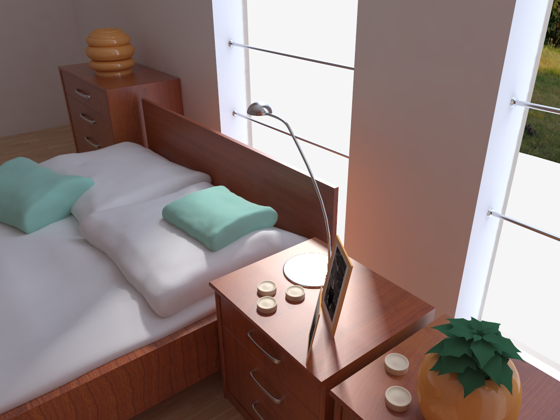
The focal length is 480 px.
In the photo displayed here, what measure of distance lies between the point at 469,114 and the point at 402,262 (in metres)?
0.59

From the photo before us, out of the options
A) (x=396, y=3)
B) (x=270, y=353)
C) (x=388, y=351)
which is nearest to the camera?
(x=388, y=351)

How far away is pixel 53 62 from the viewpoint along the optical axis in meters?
3.76

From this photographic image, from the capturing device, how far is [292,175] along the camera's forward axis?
1.64 meters

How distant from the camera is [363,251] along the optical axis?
185 cm

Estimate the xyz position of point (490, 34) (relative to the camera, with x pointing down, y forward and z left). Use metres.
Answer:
(-0.44, 1.22, -0.53)

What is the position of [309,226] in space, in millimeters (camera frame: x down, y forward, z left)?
(55, 1641, -101)

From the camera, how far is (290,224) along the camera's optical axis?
173 centimetres

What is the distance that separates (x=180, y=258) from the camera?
1440 mm

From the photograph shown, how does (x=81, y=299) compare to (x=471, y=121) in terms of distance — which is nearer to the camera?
(x=471, y=121)

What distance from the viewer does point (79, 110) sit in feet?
9.54

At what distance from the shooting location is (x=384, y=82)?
153cm

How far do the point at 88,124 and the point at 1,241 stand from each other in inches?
51.2

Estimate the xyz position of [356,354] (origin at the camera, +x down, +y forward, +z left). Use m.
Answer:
(0.31, 1.04, -0.16)

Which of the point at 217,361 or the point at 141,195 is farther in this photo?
the point at 141,195

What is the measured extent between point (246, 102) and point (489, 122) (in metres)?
1.43

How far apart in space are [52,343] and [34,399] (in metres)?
0.15

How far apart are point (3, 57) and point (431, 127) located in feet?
11.0

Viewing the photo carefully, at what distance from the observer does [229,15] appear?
7.36ft

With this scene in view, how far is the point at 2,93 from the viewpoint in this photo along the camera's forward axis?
11.9ft

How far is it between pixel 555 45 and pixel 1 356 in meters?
3.33

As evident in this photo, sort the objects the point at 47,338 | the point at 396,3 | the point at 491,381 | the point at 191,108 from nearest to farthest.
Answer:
the point at 491,381 → the point at 47,338 → the point at 396,3 → the point at 191,108

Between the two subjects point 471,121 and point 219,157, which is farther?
point 219,157
